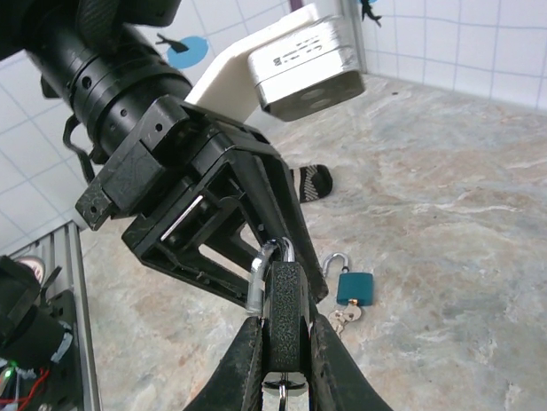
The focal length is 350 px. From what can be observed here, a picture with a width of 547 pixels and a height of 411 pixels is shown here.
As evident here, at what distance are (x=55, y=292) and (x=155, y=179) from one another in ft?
1.702

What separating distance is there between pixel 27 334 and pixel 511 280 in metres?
0.525

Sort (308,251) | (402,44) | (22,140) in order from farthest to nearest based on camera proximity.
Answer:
(402,44) → (22,140) → (308,251)

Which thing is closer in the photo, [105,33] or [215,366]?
[105,33]

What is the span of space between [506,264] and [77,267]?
613mm

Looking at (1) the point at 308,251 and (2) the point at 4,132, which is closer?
(1) the point at 308,251

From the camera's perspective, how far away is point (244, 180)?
140 mm

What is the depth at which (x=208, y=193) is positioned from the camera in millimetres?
143

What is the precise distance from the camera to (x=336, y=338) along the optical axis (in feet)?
0.252

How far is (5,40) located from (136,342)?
1.165ft

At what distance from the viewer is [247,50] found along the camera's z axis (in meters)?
0.144

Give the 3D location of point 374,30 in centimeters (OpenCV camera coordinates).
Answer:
(22.6, -39.1, 77.0)

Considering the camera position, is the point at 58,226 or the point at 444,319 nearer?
the point at 444,319

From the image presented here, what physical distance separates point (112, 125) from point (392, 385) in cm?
29.9

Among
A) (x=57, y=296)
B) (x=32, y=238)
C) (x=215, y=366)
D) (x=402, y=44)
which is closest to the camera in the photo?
(x=215, y=366)

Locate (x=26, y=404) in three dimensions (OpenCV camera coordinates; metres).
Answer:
(-0.276, 0.222, 0.387)

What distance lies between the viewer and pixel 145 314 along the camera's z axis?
452 mm

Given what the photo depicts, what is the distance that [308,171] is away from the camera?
0.562 meters

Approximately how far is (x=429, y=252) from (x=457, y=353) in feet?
0.392

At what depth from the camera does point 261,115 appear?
2.606 ft

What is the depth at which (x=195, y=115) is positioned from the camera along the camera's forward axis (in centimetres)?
14.7

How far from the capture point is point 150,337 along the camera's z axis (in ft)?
1.384

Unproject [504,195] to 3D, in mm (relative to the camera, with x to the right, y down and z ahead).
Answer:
(285, -12, 419)
